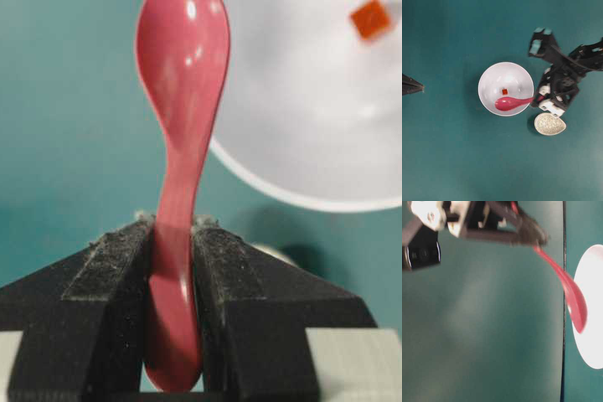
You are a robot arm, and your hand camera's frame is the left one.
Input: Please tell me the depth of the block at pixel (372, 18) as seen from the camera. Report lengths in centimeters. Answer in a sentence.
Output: The block at pixel (372, 18) appears at a camera distance of 25.2 centimeters.
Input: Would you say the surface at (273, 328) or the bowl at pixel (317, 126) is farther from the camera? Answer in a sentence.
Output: Of the surface at (273, 328) and the bowl at pixel (317, 126), the more remote from the camera is the bowl at pixel (317, 126).
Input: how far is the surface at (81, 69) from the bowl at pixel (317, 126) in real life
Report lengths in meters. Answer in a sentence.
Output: The distance from the bowl at pixel (317, 126) to the surface at (81, 69) is 0.168 meters.
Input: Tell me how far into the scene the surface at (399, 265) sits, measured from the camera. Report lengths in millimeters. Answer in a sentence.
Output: The camera sees the surface at (399, 265) at a depth of 283 millimeters.
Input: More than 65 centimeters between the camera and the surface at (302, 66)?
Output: No.
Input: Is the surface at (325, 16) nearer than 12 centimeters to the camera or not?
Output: No.
